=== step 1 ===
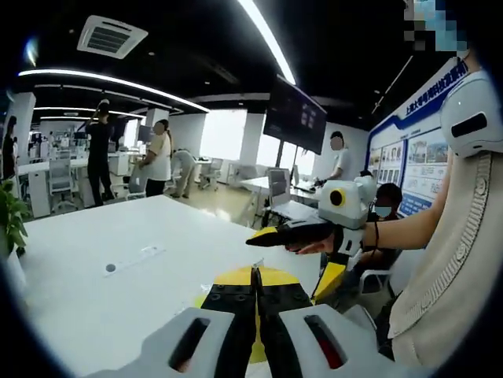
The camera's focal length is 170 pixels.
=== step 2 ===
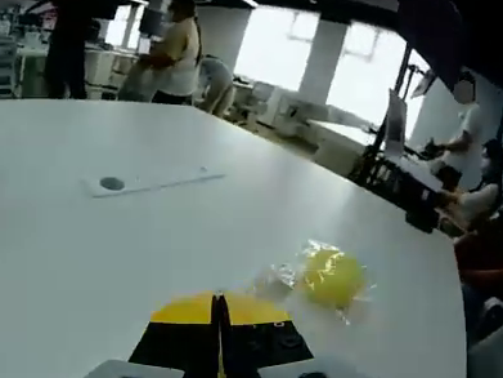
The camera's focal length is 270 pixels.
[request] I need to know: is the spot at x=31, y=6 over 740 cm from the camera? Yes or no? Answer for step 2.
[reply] No
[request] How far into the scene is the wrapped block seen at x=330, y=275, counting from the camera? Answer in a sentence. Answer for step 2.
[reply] Looking through the camera, the wrapped block seen at x=330, y=275 is about 30.3 cm away.
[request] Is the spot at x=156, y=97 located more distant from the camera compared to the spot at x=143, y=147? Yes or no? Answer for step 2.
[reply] Yes
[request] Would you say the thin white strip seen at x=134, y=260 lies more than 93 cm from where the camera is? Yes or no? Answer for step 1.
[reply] No
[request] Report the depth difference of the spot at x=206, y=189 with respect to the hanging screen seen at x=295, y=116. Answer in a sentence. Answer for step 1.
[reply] Behind the hanging screen seen at x=295, y=116, at a greater camera distance, sits the spot at x=206, y=189, by 384.2 cm.
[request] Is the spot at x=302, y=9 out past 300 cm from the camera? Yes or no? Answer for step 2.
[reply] Yes
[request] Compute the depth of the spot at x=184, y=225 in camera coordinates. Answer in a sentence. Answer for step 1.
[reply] The photo places the spot at x=184, y=225 at a depth of 80.6 cm.
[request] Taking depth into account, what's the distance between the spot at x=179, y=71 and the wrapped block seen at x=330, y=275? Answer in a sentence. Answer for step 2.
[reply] The 3D distance between the spot at x=179, y=71 and the wrapped block seen at x=330, y=275 comes to 201.0 cm.
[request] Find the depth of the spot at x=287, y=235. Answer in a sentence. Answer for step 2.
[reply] The depth of the spot at x=287, y=235 is 44.0 cm.
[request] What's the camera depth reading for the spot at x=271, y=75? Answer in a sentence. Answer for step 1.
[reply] In camera coordinates, the spot at x=271, y=75 has a depth of 291.2 cm.
